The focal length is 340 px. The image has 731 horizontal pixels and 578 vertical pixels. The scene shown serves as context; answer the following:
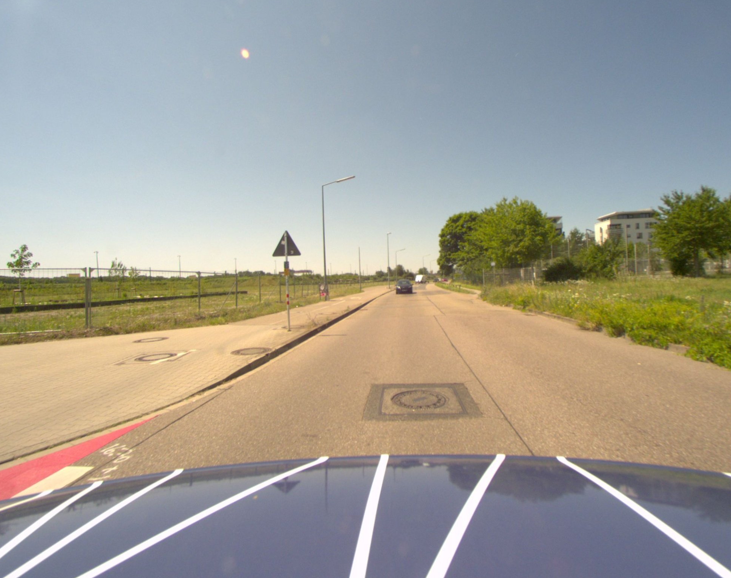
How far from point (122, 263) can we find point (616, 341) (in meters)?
55.4

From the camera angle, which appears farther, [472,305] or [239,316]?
[472,305]

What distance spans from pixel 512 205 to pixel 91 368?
36466mm

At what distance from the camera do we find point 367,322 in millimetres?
13110

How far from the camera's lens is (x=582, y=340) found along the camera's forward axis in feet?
27.6

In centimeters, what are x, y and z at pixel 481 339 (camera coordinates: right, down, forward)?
(307, 131, 884)

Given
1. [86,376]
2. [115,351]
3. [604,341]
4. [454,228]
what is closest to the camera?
[86,376]

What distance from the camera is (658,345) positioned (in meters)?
6.54

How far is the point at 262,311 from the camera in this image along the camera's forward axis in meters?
16.7

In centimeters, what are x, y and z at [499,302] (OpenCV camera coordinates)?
(712, 69, 1769)

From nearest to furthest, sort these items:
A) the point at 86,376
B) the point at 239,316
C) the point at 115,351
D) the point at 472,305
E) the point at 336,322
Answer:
the point at 86,376 < the point at 115,351 < the point at 336,322 < the point at 239,316 < the point at 472,305

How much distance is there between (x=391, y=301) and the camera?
80.9ft

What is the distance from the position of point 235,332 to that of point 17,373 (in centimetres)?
490

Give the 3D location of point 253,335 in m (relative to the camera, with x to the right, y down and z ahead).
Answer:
(-3.20, 1.33, 10.19)

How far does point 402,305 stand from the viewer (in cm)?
2005

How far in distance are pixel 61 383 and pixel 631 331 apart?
1109 cm

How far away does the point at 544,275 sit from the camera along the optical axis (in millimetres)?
26575

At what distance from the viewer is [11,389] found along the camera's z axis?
5.80 m

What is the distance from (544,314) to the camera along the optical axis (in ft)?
41.2

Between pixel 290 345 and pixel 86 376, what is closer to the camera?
pixel 86 376

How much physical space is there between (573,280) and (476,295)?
7350 millimetres

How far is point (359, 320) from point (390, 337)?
4.52 metres

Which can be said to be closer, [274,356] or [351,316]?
[274,356]
